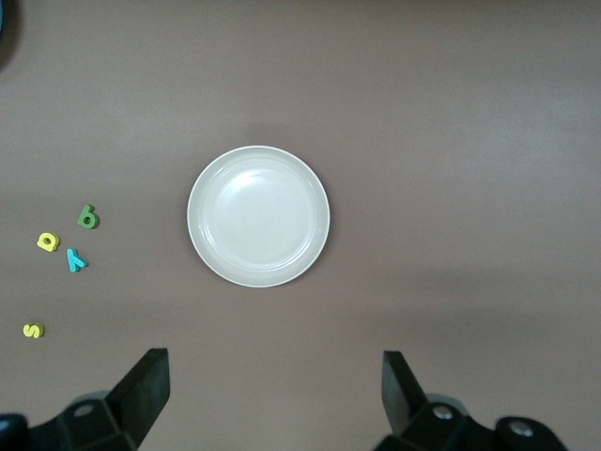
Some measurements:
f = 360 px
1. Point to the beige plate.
259,217
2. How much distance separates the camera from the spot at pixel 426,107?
Around 0.512 meters.
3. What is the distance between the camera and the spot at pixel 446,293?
I'd estimate 0.539 meters.
